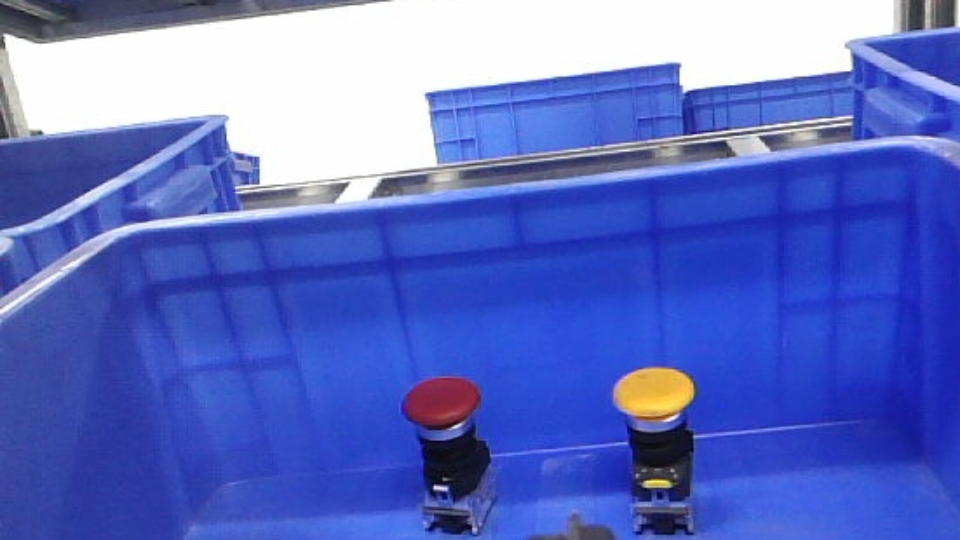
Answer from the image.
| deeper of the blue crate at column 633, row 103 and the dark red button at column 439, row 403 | The blue crate. |
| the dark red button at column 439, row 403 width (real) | 38 millimetres. |
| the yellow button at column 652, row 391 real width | 37 millimetres. |
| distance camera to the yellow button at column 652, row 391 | 404 millimetres. |
